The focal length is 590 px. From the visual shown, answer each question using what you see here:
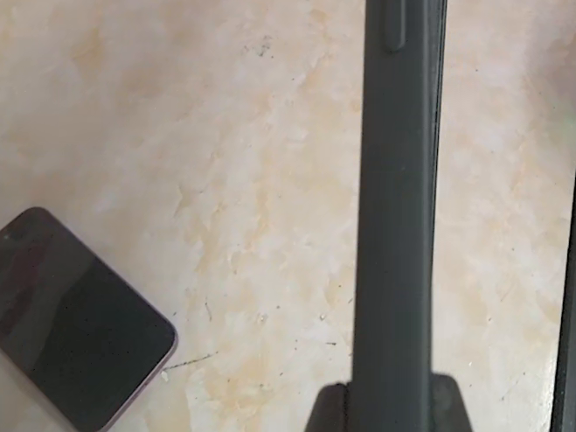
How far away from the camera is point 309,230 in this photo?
444mm

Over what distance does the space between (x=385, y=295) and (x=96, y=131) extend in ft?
1.490

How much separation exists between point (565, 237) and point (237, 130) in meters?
0.270

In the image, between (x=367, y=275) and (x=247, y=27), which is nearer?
(x=367, y=275)

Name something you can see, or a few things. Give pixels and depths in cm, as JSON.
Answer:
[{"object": "phone case", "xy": [405, 128], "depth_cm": 7.9}]

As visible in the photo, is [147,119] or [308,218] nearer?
[308,218]

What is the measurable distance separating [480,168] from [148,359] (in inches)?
10.65

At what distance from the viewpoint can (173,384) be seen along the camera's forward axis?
0.401 metres

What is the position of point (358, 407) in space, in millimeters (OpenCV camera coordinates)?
(9, 21, 77)

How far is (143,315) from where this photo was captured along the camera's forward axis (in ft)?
1.358

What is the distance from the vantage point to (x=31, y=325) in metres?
0.415

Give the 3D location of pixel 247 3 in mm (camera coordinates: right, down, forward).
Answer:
(-38, -195, 559)

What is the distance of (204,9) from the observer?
557 mm

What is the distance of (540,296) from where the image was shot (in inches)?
16.16

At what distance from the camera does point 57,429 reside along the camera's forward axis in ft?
1.291

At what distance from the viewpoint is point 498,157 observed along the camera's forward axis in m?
0.465

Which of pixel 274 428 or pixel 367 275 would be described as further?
pixel 274 428

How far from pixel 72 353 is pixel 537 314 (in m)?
0.300
